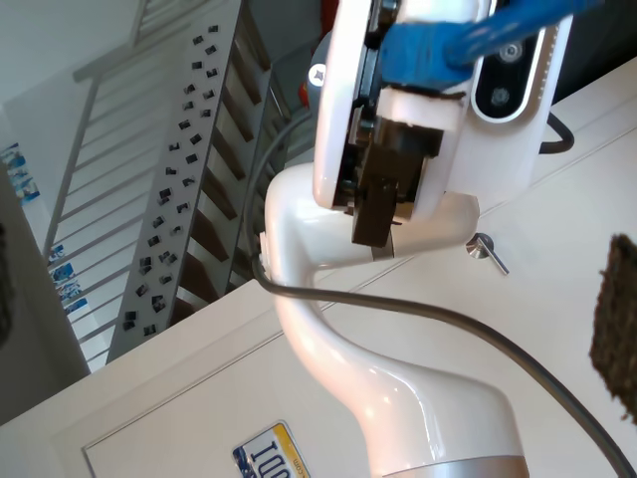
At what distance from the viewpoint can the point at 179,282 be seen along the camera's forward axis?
2.947m

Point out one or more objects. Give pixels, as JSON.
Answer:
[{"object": "cable", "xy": [452, 317]}]

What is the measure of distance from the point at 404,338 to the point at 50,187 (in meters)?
2.727

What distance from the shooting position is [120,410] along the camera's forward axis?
1.505 metres

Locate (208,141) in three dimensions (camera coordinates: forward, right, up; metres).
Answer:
(3.293, -0.635, 0.515)

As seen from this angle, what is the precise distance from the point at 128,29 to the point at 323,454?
9.975 feet

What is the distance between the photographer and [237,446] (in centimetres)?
143.1

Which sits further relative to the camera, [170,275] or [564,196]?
[170,275]

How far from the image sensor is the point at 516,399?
142.4cm

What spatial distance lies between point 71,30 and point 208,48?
856 mm

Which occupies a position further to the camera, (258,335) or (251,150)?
(251,150)

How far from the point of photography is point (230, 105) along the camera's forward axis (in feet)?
11.529

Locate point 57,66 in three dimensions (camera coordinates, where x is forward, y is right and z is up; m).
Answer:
(3.703, -1.626, 1.034)

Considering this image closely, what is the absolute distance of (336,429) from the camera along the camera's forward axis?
1.400m

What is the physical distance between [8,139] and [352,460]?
3.299m

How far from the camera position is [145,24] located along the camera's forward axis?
142.36 inches

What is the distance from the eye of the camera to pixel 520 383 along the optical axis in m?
1.437
